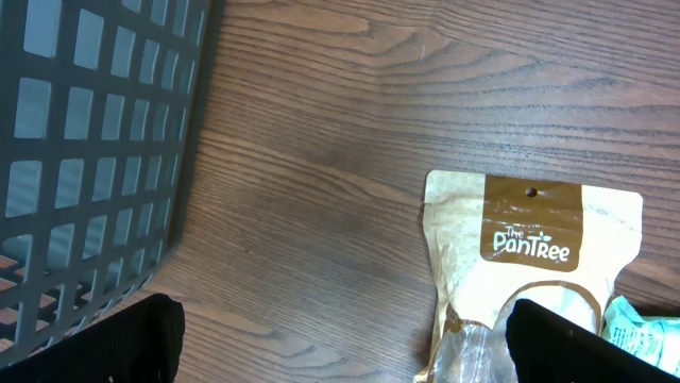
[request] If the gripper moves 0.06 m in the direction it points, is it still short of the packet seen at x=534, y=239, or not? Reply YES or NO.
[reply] YES.
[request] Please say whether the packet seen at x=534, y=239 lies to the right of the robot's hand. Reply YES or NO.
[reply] YES.
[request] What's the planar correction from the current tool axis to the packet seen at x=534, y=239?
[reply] Right by 0.139 m, down by 0.067 m.
